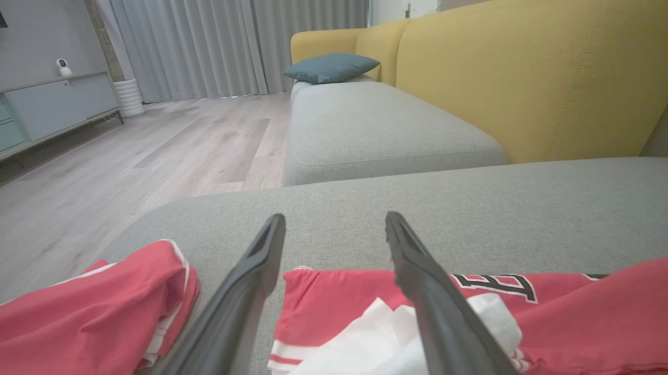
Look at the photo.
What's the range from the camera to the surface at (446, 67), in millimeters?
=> The surface at (446, 67) sits about 933 mm away.
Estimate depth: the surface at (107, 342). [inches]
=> About 6.2 in.
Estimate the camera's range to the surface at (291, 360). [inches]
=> 6.5 in from the camera.
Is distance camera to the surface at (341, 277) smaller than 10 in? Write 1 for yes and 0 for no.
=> 1
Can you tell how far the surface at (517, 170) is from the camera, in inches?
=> 16.4 in, roughly.
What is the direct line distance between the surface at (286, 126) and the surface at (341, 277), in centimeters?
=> Around 202.2 cm, point to point.
